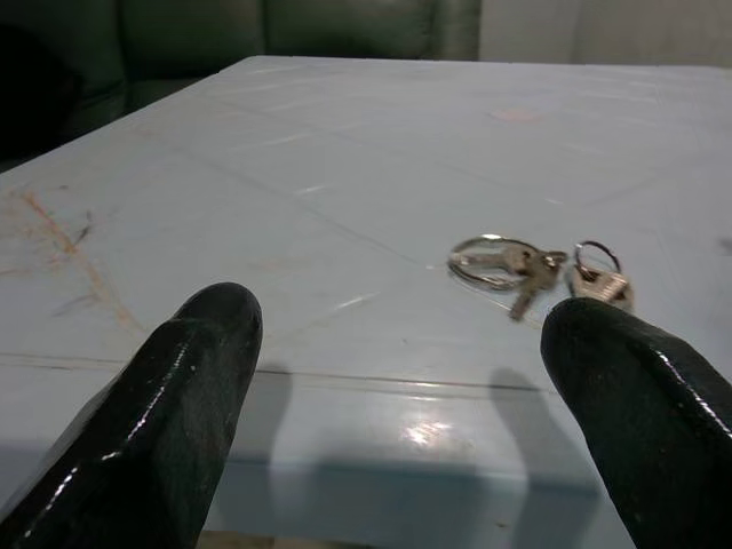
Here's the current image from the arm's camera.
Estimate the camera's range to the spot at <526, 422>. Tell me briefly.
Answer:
The distance from the camera to the spot at <526, 422> is 13.8 cm.
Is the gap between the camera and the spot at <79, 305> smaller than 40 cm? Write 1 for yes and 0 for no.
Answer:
1
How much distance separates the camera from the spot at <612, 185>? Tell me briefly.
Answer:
Along the camera's viewing axis, the spot at <612, 185> is 29.9 cm out.
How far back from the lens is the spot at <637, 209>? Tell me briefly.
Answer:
The z-distance from the camera to the spot at <637, 209> is 26.4 cm.
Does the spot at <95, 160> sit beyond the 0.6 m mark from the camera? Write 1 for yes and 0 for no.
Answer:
0
